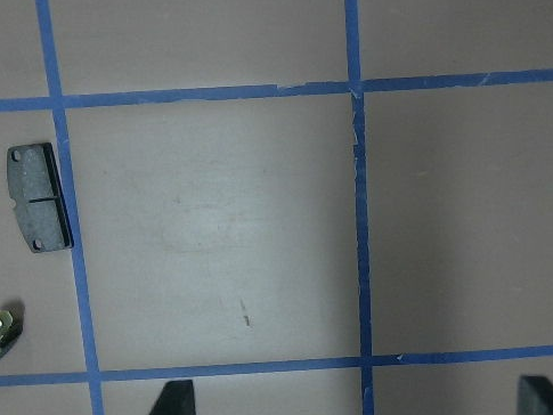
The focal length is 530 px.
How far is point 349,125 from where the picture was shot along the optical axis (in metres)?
0.43

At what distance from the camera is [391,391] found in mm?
472

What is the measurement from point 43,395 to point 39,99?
259 mm

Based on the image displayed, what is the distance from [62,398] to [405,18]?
439 mm

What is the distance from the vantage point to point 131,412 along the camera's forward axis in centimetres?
48.7

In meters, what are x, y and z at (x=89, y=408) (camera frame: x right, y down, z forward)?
(-0.167, 0.180, 0.488)

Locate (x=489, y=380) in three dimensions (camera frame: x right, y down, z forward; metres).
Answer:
(0.191, 0.155, 0.465)

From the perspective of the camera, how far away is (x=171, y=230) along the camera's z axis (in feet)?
1.48

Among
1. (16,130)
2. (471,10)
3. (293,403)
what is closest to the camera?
(471,10)

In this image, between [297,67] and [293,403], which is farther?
[293,403]

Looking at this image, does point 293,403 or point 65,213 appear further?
point 293,403

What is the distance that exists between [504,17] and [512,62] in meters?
0.04

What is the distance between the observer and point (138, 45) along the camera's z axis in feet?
1.39

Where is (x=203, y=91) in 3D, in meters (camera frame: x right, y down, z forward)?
(-0.058, -0.093, 0.427)

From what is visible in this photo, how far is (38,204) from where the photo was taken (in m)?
0.44

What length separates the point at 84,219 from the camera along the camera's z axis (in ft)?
1.49

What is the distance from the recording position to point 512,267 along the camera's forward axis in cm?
44.3

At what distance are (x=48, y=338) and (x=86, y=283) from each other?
6.2 centimetres

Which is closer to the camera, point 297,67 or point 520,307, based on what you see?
point 297,67

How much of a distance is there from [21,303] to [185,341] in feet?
0.47

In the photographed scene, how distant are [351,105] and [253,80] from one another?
81 mm

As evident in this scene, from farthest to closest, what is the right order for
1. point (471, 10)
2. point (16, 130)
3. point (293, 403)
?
point (293, 403) → point (16, 130) → point (471, 10)

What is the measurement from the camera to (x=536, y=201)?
0.43 meters
